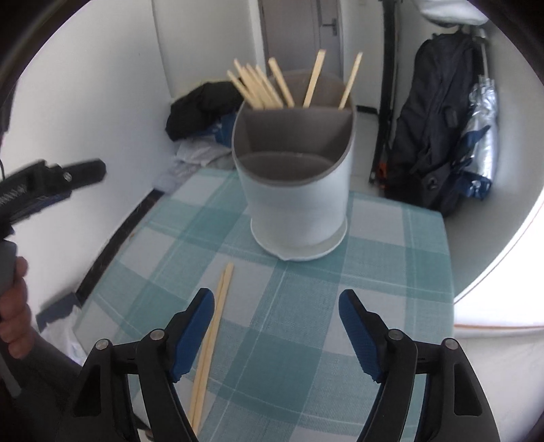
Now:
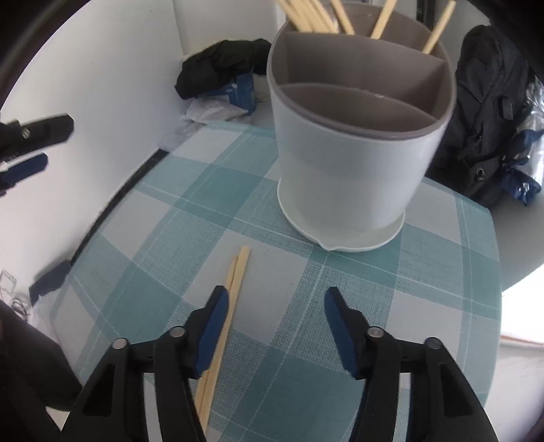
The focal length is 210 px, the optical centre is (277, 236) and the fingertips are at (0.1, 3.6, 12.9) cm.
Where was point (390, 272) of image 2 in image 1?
[335, 272]
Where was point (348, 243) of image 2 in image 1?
[299, 254]
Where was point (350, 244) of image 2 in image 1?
[301, 254]
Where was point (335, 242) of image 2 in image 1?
[290, 255]
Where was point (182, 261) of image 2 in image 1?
[186, 277]
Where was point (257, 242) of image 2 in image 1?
[238, 260]
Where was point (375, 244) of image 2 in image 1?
[319, 253]
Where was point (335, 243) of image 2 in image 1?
[289, 255]
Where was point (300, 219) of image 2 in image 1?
[265, 241]
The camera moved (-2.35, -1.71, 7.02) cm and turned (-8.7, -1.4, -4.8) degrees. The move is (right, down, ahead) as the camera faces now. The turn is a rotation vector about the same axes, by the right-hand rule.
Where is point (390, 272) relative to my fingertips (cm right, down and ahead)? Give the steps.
In image 1: (335, 272)
Lens distortion: too large to triangulate
Estimated depth ≈ 14.8 cm
Right of the camera ≈ 8.9 cm
Down from the camera ≈ 2.9 cm
From the fingertips = (right, down, depth) - fingertips = (8.9, 2.9, 14.8) - (0.1, 3.6, 12.9) = (8.8, -0.7, 1.9) cm
Between the fingers? no
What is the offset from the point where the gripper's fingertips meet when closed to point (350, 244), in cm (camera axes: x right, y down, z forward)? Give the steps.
In image 1: (301, 254)
Lens distortion: too large to triangulate
Estimated depth ≈ 14.4 cm
Right of the camera ≈ 5.2 cm
Down from the camera ≈ 0.6 cm
From the fingertips = (right, down, depth) - fingertips = (5.2, 0.6, 14.4) - (0.1, 3.6, 12.9) = (5.1, -3.0, 1.5) cm
Between the fingers? no
